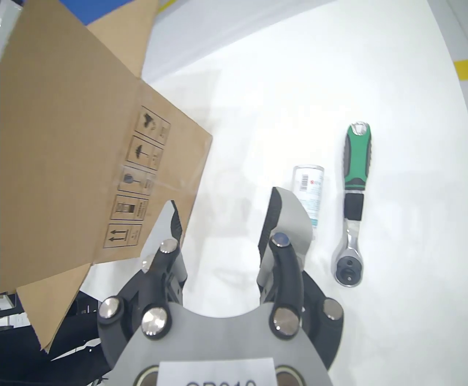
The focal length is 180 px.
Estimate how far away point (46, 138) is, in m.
0.136
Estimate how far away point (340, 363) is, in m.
0.207
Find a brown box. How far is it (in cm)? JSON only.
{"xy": [95, 152], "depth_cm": 17.5}
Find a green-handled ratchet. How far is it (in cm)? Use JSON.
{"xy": [348, 265], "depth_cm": 19.9}
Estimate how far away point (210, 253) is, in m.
0.320
